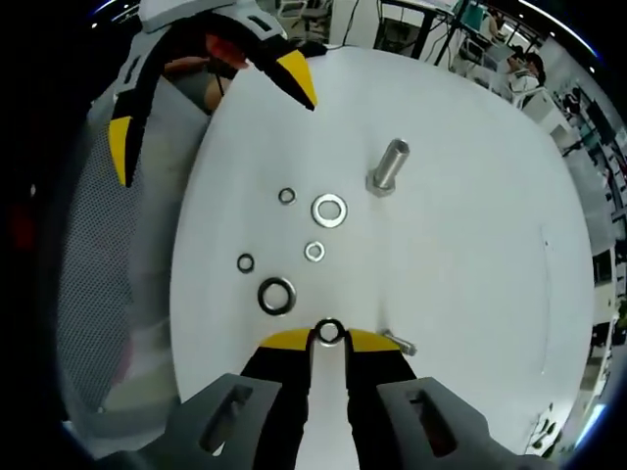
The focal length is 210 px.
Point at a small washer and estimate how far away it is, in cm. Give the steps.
Pixel: (327, 198)
Opposite edges: (312, 210), (347, 210)
Size in the image = 347 − 312 = 35 px
Physical size ≈ 3.5 cm
Depth = focal length × physical size / size in the image = 210 × 3.5 / 35 = 21.0 cm
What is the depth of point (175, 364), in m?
0.154
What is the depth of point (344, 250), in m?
0.196
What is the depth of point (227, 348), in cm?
16.5
